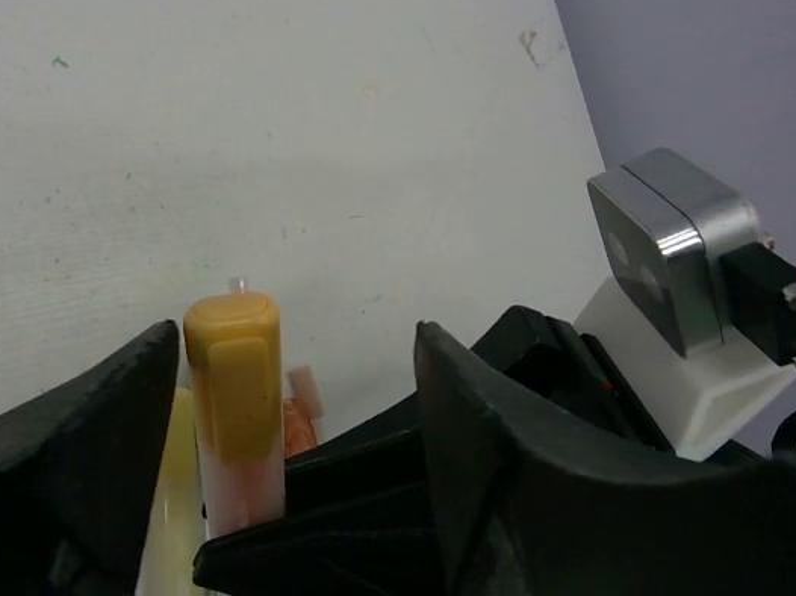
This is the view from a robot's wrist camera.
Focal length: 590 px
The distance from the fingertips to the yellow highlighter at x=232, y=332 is 0.020 metres.
